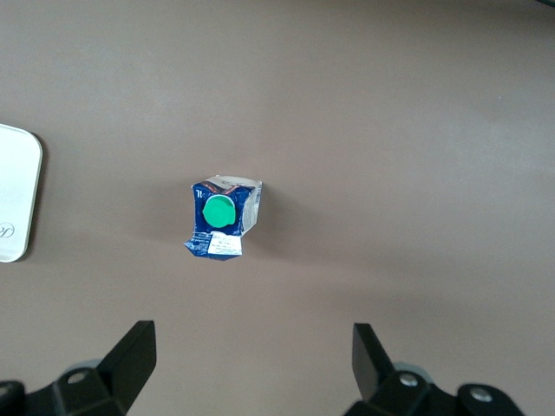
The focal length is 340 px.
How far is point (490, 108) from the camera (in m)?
0.524
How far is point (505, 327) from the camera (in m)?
0.576
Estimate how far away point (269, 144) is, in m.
0.531
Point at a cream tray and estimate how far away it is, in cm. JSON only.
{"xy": [13, 196], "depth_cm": 53.7}
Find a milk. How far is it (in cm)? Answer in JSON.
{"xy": [222, 216], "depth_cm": 35.2}
